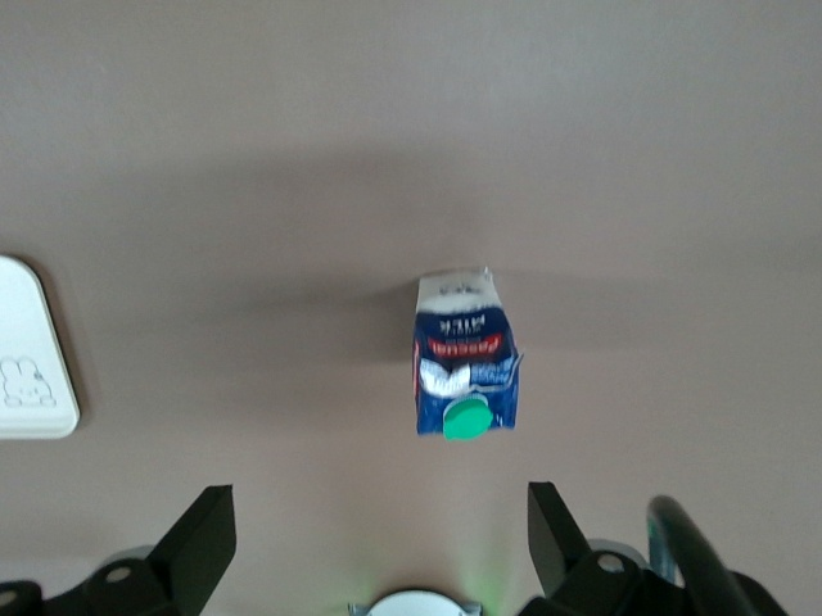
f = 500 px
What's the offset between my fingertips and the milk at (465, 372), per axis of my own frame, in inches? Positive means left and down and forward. [-1.8, +0.0, +6.3]
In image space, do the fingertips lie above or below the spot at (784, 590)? above
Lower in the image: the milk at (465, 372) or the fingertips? the fingertips
